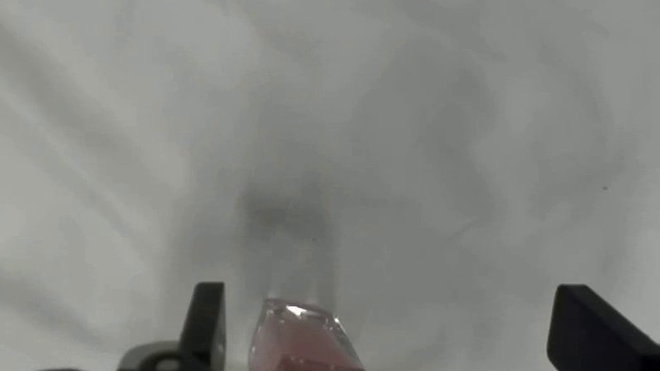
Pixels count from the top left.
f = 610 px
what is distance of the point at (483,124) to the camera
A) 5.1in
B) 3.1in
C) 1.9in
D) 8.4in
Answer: D
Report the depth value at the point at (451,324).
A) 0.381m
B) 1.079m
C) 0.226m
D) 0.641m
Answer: C
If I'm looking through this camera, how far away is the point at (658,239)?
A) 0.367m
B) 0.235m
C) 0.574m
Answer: B
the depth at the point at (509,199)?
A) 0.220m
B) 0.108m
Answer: A
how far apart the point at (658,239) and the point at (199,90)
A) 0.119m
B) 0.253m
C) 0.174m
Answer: C
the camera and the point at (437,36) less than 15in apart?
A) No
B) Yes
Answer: B
